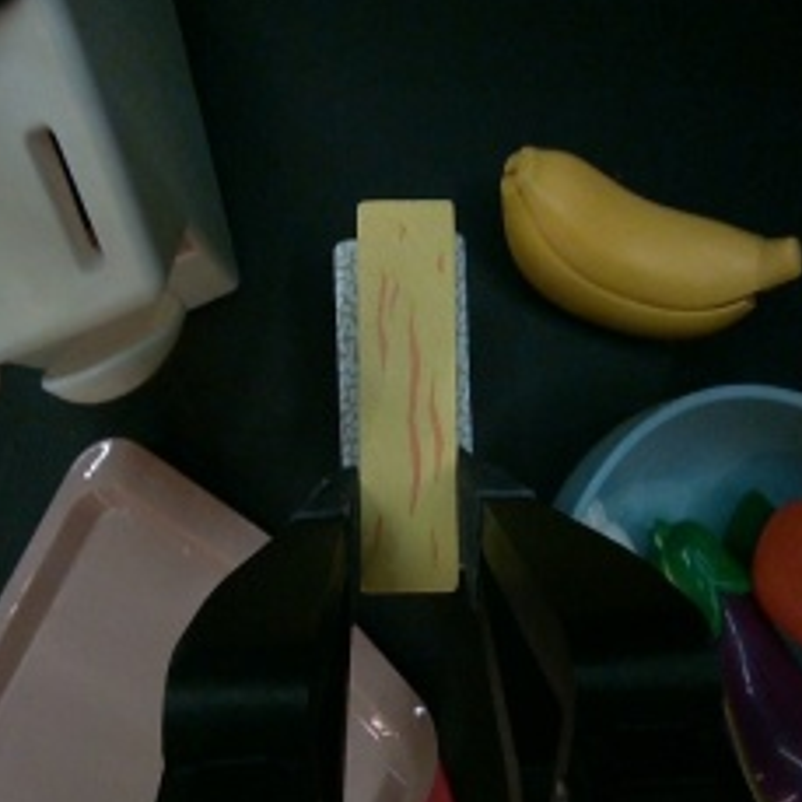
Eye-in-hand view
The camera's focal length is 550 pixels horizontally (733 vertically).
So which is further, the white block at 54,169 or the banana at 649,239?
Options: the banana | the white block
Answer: the banana
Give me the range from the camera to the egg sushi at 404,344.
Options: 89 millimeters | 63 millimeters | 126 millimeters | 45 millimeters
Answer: 126 millimeters
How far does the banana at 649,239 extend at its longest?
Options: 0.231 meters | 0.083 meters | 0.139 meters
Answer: 0.083 meters
